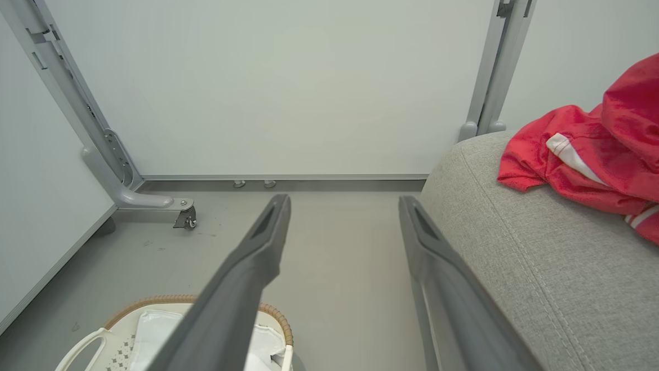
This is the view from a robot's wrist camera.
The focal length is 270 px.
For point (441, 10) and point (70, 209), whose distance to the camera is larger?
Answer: point (70, 209)
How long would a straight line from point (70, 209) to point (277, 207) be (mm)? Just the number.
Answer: 760
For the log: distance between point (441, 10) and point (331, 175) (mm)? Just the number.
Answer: 466
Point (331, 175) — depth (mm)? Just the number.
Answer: 784
